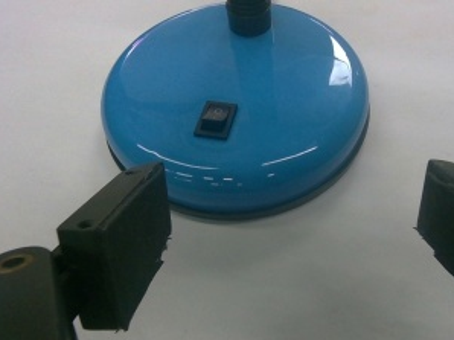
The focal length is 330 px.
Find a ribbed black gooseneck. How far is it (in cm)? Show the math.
Position in the image: (256, 23)
Edges: (229, 18), (270, 18)
Apparent size = 270 - 229 = 41 px
True size ≈ 2.3 cm
Depth = focal length × true size / apparent size = 330 × 2.3 / 41 = 18.5 cm
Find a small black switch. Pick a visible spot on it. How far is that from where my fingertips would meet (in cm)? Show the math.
Where the fingertips would meet: at (296, 202), depth ≈ 11.2 cm
Small black switch: at (218, 113), depth ≈ 15.2 cm
Ahead = object depth - fingertip depth = 15.2 - 11.2 = 4.0 cm
Right of the fingertips ≈ -3.3 cm
Down from the fingertips ≈ -3.8 cm
Straight-line distance = √(ahead² + right² + down²) = √(4.0² + (-3.3)² + (-3.8)²) = 6.4 cm
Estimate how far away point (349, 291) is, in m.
0.136
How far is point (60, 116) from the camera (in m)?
0.190
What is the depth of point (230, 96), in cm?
16.2
